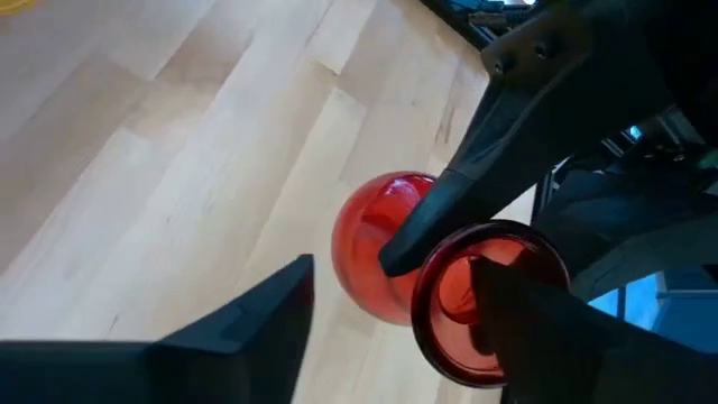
[request] What's the vertical misalignment between the gripper heading and the red vase located at (424, 299), seen in the wrist cam? Use centimeters.
[reply] down 0.3
[request] How far is the red vase located at (424, 299) laterally from where the fingertips are? Use centimeters.
[reply] right 0.7
